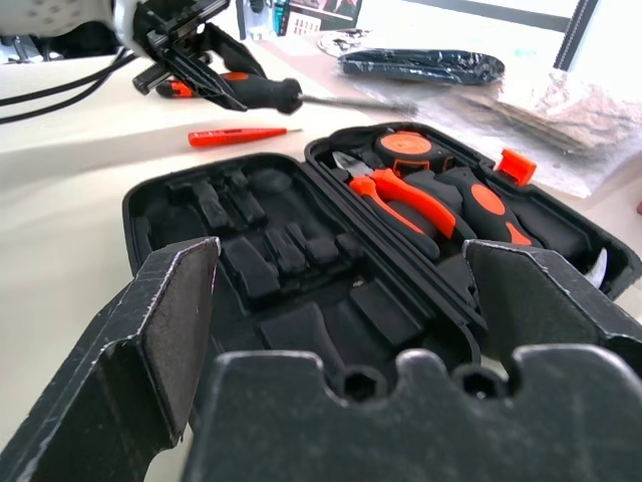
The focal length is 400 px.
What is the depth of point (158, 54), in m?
0.31
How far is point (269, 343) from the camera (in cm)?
20.2
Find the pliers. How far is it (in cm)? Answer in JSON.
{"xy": [425, 204], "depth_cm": 29.2}
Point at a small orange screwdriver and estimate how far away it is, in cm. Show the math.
Pixel: (237, 134)
Edges: (188, 140), (299, 132)
Size in pixels = √((299 − 188)² + (140 − 132)²) = 111 px
Real size ≈ 12.1 cm
Depth = focal length × real size / size in pixels = 400 × 12.1 / 111 = 43.6 cm
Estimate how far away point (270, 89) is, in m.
0.32
